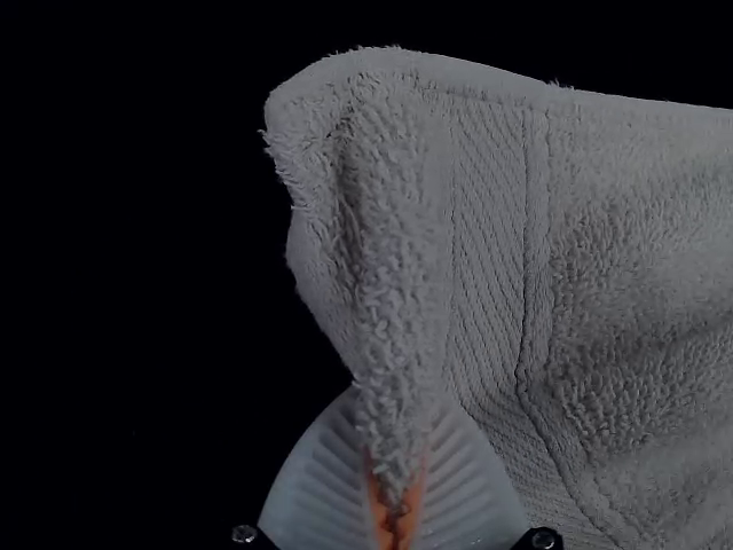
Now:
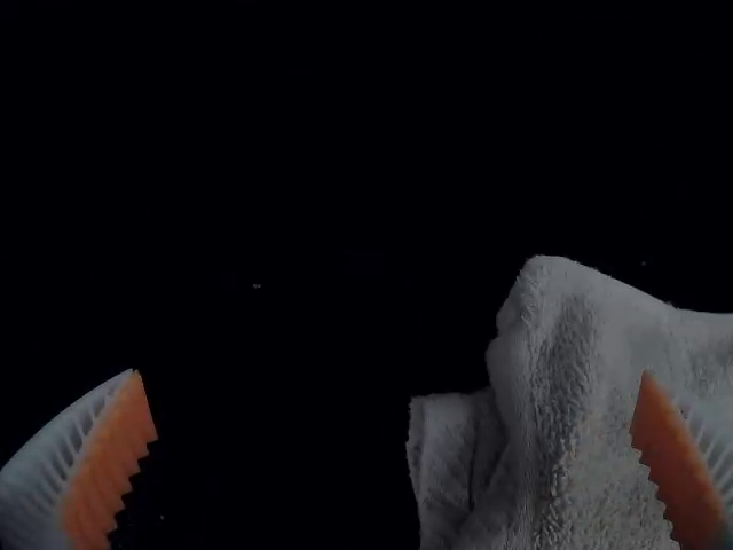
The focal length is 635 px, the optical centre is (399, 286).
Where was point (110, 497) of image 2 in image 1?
on the gripper
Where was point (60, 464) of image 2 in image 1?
on the gripper
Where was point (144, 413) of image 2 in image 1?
on the gripper
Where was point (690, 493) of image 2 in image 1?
on the gripper
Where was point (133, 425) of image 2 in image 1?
on the gripper
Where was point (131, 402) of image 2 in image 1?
on the gripper
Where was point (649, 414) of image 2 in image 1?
on the gripper
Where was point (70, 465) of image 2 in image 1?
on the gripper
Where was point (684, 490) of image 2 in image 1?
on the gripper
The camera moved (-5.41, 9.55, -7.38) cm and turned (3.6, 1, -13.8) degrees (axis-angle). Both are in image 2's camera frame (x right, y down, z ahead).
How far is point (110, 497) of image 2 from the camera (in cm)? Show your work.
Match in image 1: it moves with the camera, so can't triangulate
Depth by eye: about 9.6 cm
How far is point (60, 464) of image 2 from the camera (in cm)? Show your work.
Match in image 1: it moves with the camera, so can't triangulate
Depth by eye: about 8.7 cm
